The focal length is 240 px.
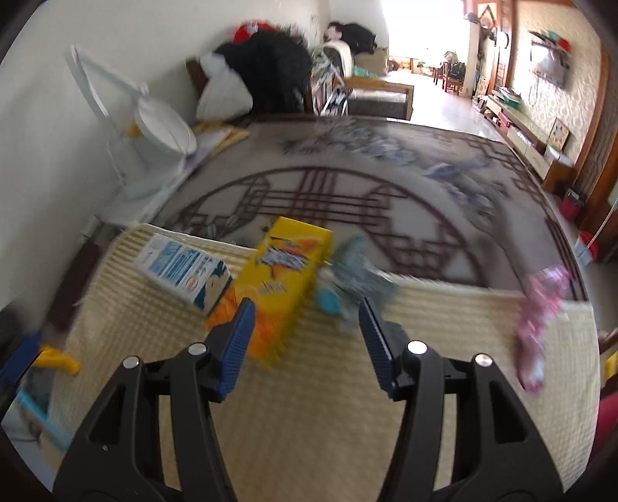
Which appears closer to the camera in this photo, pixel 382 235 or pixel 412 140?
pixel 382 235

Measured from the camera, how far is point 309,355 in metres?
0.182

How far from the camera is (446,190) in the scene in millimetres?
303

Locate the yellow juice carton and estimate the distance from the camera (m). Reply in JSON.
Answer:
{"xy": [284, 286], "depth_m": 0.186}

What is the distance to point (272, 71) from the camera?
55.1 centimetres

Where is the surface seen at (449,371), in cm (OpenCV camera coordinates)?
(4.9, 4.5, 6.3)

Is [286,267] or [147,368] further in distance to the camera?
[286,267]

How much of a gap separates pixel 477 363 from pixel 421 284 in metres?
0.165

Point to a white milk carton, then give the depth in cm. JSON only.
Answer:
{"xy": [182, 268], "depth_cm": 20.5}

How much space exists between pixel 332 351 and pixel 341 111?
1.476m

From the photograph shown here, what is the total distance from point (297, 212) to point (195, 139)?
31.9 centimetres

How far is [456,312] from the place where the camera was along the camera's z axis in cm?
18.8

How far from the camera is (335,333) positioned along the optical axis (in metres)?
0.192

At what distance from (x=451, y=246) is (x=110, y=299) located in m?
0.430

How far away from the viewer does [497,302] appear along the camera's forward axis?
0.185m

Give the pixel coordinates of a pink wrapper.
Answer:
(541,321)

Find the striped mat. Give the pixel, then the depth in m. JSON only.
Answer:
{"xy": [309, 444], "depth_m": 0.132}

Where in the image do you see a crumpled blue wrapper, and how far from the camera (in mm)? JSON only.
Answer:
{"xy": [355, 278], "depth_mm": 185}

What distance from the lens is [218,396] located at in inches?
2.36

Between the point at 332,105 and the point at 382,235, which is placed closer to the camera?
the point at 382,235

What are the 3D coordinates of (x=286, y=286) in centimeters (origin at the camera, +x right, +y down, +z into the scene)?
(-1.7, 3.4, 18.5)

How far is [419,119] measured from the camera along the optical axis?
2.195 m
